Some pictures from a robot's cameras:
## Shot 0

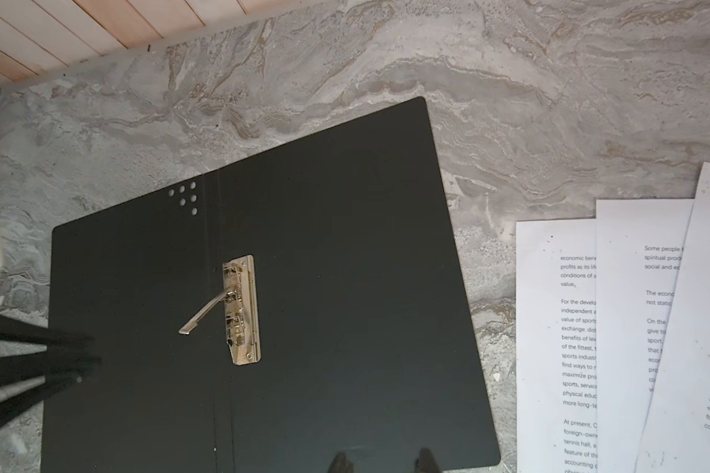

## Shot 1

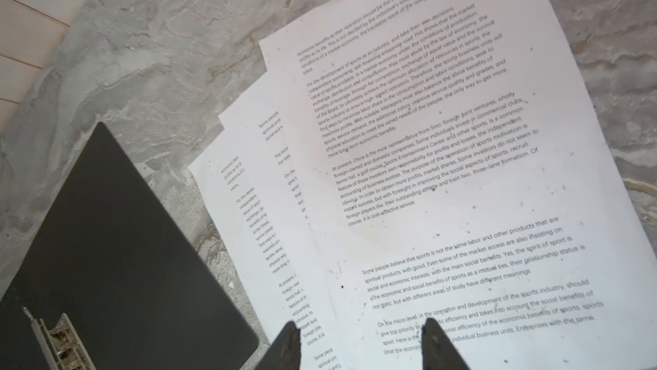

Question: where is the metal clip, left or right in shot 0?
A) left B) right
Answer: A) left

